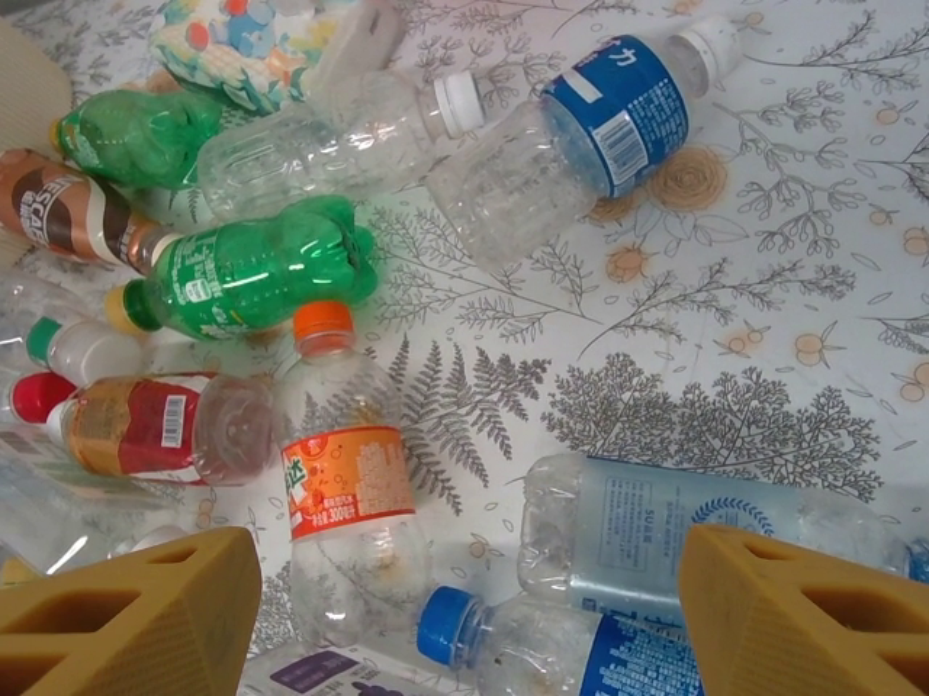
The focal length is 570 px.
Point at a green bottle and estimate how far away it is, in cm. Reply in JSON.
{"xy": [237, 279], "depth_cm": 29.3}
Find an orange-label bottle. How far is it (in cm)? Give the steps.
Position in the image: (343, 474)
Opposite edges: (287, 491), (405, 467)
Size in pixels = √((405 - 287)² + (491 - 467)²) = 120 px
Physical size ≈ 5.4 cm
Distance from the camera = focal length · physical size / size in pixels = 570 · 5.4 / 120 = 25.6 cm
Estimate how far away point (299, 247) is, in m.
0.288
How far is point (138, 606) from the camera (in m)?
0.066
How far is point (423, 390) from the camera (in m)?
0.309
